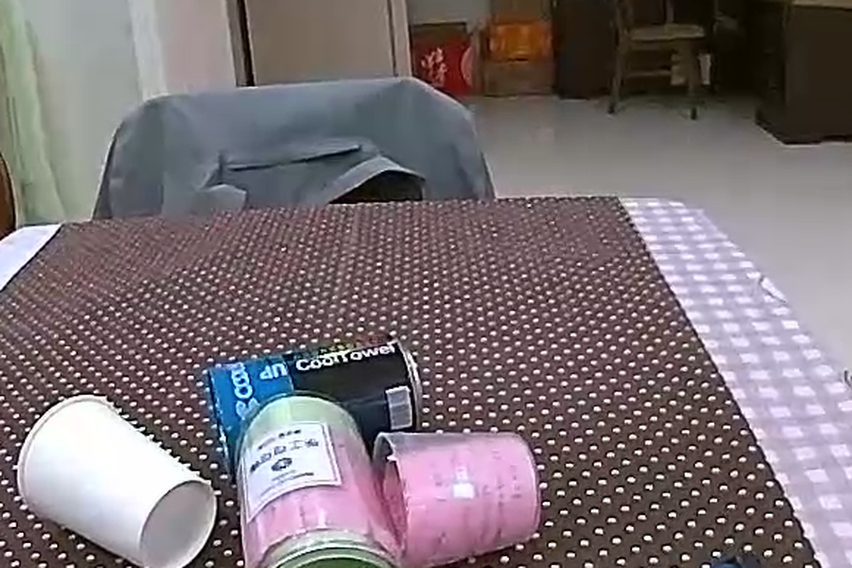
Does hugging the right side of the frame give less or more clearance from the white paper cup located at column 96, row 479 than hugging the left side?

more

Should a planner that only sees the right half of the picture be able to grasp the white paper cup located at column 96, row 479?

no

